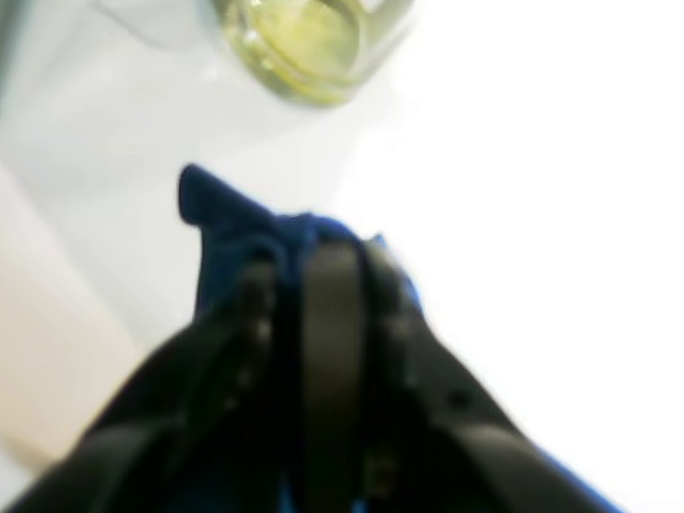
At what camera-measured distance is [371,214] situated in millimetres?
446

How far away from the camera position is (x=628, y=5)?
2.257ft

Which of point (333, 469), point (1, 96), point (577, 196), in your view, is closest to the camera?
point (333, 469)

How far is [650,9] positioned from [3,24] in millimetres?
598

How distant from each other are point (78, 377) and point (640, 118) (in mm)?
506

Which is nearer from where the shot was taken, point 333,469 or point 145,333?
point 333,469

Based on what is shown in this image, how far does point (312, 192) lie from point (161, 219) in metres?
0.096

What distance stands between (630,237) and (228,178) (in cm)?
31.8

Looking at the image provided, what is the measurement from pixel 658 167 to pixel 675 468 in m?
0.253

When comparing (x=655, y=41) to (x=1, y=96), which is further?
(x=655, y=41)

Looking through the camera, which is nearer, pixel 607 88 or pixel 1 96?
pixel 1 96

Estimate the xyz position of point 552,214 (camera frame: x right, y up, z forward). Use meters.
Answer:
(0.148, 0.029, 0.525)

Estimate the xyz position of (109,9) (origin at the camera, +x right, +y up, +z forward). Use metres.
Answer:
(-0.132, 0.138, 0.416)

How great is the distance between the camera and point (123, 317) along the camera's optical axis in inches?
13.39

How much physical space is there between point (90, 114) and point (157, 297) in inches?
4.19

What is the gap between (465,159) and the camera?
0.508 m

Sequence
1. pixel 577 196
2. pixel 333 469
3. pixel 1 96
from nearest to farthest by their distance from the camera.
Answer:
pixel 333 469 < pixel 1 96 < pixel 577 196

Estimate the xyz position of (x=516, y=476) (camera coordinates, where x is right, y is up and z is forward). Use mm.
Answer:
(17, -22, 71)

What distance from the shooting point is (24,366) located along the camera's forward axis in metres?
0.309

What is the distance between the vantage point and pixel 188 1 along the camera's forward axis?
1.468 ft

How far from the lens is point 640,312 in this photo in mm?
526

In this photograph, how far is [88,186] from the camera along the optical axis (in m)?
0.362

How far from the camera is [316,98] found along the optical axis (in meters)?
0.464
